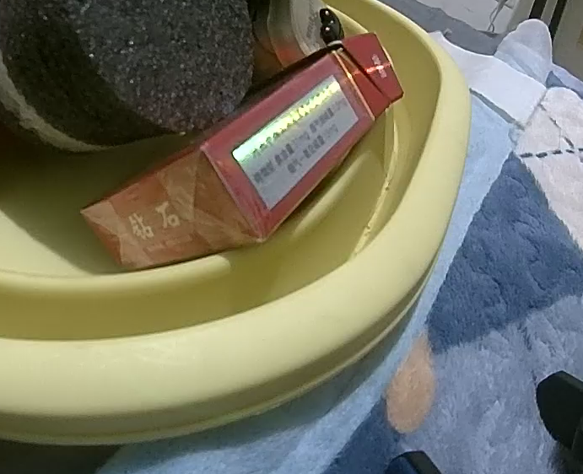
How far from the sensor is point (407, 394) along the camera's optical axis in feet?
0.410

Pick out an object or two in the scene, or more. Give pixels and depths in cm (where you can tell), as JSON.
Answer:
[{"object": "long red carton", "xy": [251, 158]}, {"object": "pale yellow basin", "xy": [83, 379], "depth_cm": 7.6}]

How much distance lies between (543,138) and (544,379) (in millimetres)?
143

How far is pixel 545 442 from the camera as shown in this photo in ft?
0.420

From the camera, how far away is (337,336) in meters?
0.096

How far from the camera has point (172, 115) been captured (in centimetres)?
11.1

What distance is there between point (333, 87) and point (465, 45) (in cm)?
25.6

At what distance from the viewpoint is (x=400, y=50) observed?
8.99 inches

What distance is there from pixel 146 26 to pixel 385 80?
85 millimetres

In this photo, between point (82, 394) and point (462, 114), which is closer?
point (82, 394)

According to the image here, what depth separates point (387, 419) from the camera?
119 millimetres

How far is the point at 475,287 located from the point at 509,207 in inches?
2.04

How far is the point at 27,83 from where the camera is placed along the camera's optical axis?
103 millimetres

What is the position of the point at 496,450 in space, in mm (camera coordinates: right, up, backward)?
(55, -51, -119)

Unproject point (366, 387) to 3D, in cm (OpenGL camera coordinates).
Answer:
(1.9, -3.5, -12.2)

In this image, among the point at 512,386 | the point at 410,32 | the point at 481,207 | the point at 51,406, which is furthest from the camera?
the point at 410,32

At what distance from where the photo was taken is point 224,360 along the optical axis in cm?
8.3

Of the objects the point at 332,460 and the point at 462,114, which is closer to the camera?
the point at 332,460
